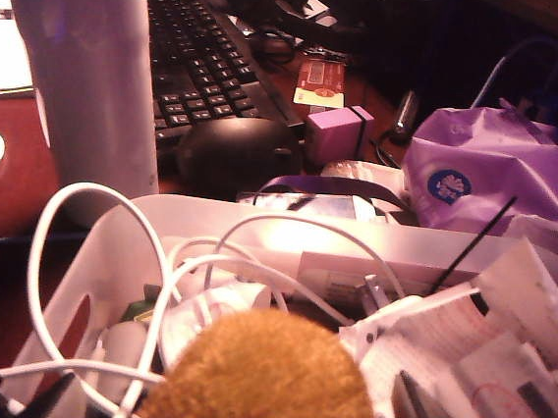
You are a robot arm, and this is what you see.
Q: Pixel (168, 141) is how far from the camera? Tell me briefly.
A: Approximately 357 mm.
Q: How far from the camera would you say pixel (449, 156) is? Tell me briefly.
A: Roughly 293 mm from the viewpoint.
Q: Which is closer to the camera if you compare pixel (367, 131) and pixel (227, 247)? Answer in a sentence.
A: I'd say pixel (227, 247).
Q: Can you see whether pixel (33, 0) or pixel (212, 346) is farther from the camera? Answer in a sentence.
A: My answer is pixel (33, 0).
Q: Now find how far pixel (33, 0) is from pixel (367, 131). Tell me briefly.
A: roughly 276 mm
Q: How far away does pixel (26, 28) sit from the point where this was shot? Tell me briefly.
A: 220 mm.
